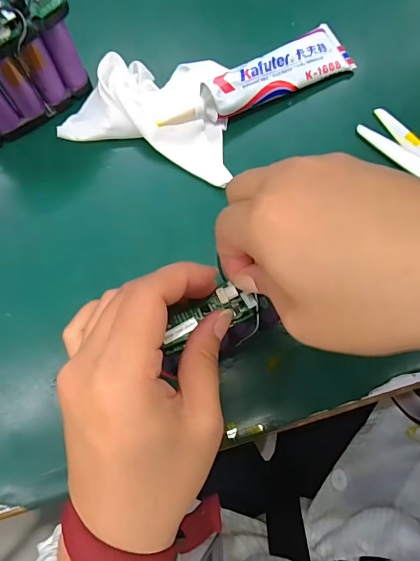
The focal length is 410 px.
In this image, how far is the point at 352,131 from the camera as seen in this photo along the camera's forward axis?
336mm

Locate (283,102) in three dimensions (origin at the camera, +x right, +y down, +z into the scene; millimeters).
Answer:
(63, -151, 345)

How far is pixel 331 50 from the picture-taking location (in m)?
0.34

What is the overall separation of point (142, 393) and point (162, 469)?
3.3cm

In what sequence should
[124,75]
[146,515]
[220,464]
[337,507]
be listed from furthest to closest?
1. [220,464]
2. [337,507]
3. [124,75]
4. [146,515]

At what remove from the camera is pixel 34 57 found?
0.30m

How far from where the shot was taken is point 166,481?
16.1 centimetres

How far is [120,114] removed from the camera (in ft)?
1.05

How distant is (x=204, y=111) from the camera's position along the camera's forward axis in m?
0.33

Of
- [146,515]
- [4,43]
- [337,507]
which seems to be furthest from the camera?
[337,507]

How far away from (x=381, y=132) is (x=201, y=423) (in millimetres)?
287

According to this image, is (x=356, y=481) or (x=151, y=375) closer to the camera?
(x=151, y=375)

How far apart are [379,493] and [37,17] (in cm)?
50.8

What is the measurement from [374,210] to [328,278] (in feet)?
0.09

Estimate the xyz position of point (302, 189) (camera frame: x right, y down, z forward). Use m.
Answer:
(0.032, -0.032, 0.143)

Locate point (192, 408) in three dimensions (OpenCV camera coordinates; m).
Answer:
(-0.007, 0.054, 0.173)

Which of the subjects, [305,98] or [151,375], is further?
[305,98]

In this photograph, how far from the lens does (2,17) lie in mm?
260

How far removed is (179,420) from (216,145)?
0.24 meters

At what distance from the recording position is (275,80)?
0.33 m

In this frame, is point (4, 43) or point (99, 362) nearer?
point (99, 362)

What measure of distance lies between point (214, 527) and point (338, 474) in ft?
0.76

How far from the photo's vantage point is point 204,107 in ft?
1.06
